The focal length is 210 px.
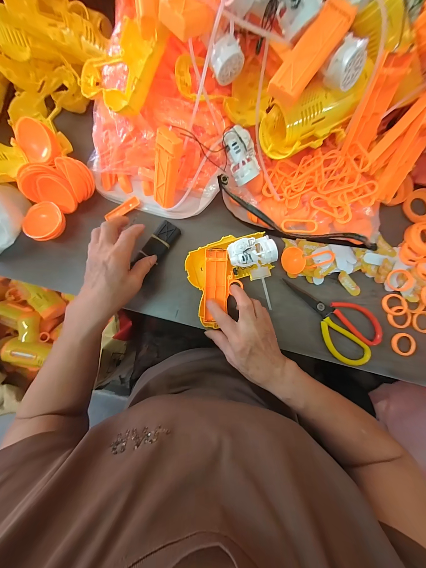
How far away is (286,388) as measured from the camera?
278mm

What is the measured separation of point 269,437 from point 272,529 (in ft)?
0.224

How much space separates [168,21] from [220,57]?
0.059 m

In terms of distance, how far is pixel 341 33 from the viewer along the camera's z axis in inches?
8.76

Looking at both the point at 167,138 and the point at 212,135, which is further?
the point at 212,135

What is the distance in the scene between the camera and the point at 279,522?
0.163 metres

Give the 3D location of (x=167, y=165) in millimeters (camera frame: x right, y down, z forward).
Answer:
(-60, -157, 279)

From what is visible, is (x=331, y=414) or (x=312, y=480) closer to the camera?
(x=312, y=480)

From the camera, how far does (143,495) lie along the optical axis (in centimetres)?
16.3

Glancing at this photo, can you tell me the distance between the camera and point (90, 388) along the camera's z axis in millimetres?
320

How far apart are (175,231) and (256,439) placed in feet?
0.952

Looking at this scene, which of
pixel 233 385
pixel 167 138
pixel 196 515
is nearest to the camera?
pixel 196 515

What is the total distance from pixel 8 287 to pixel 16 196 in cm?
39.3

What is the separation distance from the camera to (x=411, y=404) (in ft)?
1.646

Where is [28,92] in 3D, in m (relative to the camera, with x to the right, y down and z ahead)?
(-0.291, -0.301, 0.332)

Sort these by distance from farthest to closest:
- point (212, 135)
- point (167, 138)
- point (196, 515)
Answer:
1. point (212, 135)
2. point (167, 138)
3. point (196, 515)

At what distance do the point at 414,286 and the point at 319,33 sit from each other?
36.3 cm

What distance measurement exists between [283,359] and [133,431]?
0.653 ft

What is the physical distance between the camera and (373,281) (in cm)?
35.4

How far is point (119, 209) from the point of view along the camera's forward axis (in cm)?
34.2

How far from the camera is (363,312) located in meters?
0.347

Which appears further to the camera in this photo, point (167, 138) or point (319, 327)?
point (319, 327)

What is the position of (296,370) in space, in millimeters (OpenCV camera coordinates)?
(115, 118, 288)
